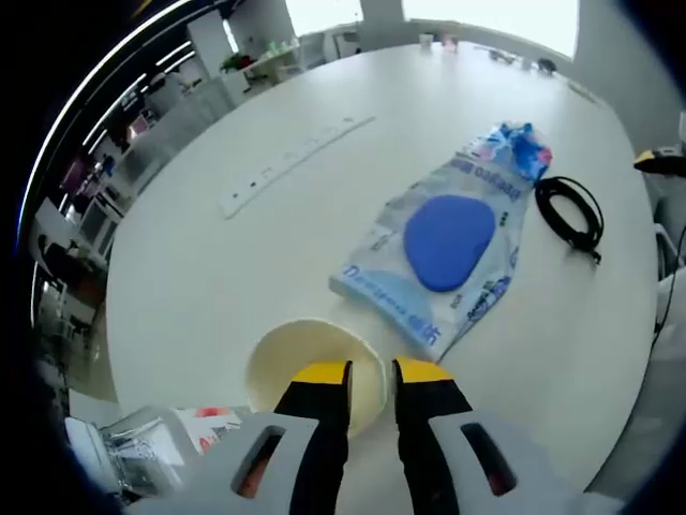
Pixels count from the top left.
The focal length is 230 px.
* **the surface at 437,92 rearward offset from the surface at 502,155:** 158mm
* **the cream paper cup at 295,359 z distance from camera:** 106mm
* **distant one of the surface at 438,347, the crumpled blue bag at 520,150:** the crumpled blue bag at 520,150
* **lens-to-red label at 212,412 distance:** 89mm
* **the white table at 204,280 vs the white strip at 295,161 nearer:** the white table
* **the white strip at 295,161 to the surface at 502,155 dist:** 288mm
